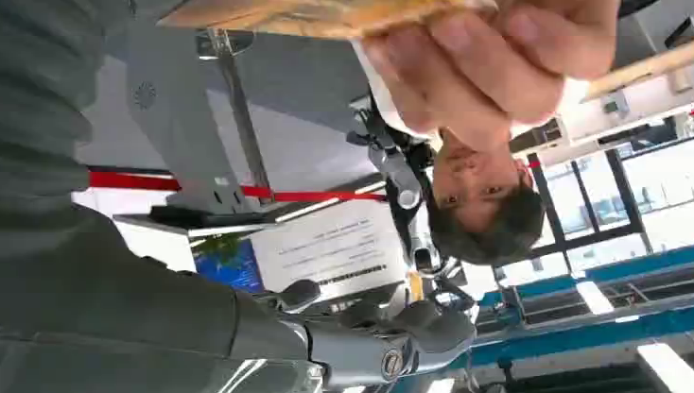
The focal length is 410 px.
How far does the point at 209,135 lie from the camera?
4.832 feet

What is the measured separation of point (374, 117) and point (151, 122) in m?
0.961

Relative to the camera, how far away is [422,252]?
1848 mm

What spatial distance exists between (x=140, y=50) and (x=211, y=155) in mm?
431

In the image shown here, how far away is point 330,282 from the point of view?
8.336 meters

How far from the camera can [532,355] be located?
4076mm

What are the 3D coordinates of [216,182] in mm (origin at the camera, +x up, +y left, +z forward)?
(46, 438, 1408)

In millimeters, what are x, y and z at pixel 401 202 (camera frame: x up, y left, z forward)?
(-28, -247, 1842)

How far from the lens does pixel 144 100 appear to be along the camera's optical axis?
4.692 ft

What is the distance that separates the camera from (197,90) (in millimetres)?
1502

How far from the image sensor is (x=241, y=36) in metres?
2.127

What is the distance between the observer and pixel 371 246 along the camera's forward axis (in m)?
7.964

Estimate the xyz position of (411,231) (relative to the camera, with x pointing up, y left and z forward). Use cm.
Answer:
(-16.1, -29.5, 184.5)

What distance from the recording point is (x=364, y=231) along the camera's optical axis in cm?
802.7
